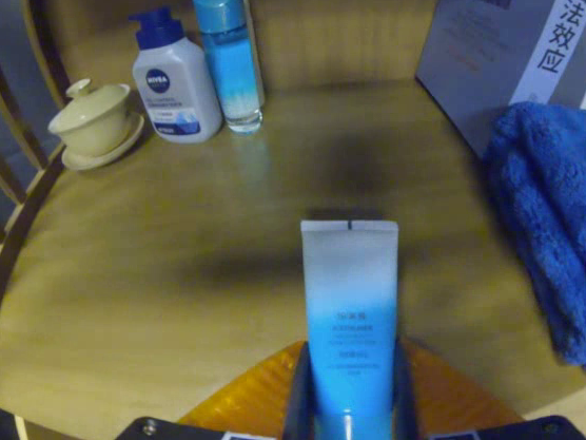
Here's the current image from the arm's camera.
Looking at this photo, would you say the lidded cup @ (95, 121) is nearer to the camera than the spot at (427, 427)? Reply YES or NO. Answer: NO
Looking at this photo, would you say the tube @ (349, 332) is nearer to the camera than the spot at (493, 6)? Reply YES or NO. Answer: YES
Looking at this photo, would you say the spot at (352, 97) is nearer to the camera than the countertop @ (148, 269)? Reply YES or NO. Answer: NO
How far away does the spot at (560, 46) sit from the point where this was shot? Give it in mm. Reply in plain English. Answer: The camera is separated from the spot at (560, 46) by 143 millimetres.
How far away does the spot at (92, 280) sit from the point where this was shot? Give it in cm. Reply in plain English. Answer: From the viewpoint of this photo, the spot at (92, 280) is 20.6 centimetres away.
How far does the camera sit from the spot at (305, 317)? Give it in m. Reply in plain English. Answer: The spot at (305, 317) sits 0.173 metres from the camera.
